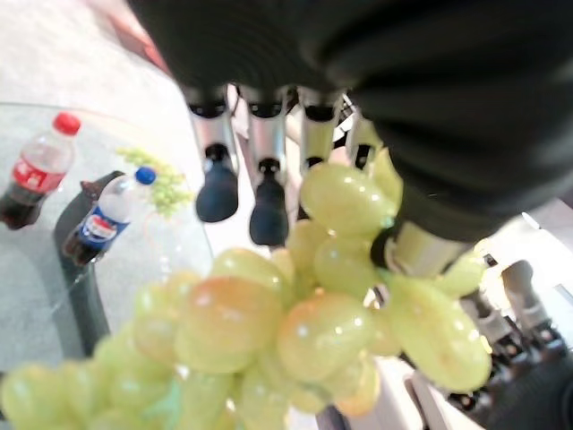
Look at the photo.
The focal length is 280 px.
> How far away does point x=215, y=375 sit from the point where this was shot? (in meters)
~0.114 meters
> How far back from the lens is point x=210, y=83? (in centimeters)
~8.1 centimeters
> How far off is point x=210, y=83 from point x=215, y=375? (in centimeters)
~10.7 centimeters
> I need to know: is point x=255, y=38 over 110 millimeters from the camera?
nope
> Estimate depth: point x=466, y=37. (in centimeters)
~4.3 centimeters
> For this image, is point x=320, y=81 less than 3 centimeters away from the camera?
nope
